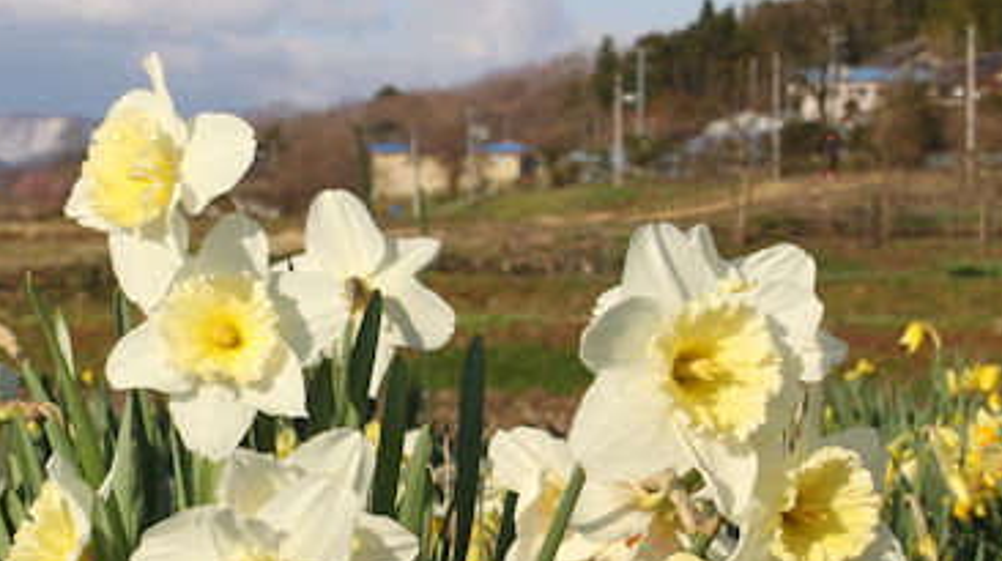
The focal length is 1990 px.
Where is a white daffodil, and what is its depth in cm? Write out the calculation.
Location: (691, 365)
Opposite edges: (628, 480), (737, 275)
Span in the image = sqrt((737 - 628)**2 + (480 - 275)**2) = 232 px
Actual span ~ 8.4 cm
Depth = focal length * actual span / span in the image = 1990 * 8.4 / 232 = 72.1 cm
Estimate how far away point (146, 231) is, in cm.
74.5
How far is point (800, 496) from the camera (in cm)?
72.7
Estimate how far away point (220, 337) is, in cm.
73.9
